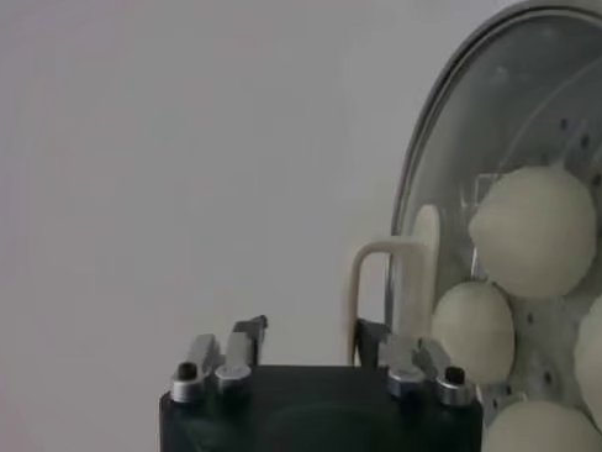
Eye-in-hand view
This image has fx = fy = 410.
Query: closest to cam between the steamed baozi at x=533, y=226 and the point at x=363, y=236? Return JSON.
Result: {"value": "steamed baozi at x=533, y=226"}
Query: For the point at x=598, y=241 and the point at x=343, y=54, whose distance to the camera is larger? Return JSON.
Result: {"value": "point at x=343, y=54"}
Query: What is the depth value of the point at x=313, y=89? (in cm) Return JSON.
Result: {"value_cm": 51.7}
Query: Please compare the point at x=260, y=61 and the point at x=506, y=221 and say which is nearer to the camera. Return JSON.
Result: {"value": "point at x=506, y=221"}
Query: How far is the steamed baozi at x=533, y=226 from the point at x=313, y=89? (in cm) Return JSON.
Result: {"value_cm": 36.7}
